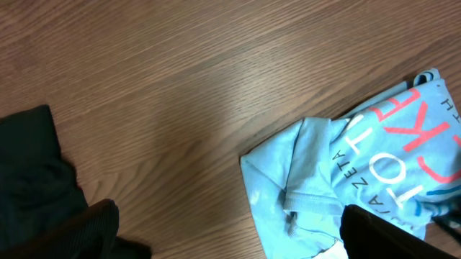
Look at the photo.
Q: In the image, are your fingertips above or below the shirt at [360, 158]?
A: below
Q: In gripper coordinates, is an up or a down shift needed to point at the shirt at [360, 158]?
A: down
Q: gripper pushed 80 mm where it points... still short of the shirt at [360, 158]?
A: yes
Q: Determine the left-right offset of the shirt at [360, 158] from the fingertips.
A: 17 cm to the right
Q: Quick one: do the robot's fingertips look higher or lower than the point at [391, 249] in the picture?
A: higher
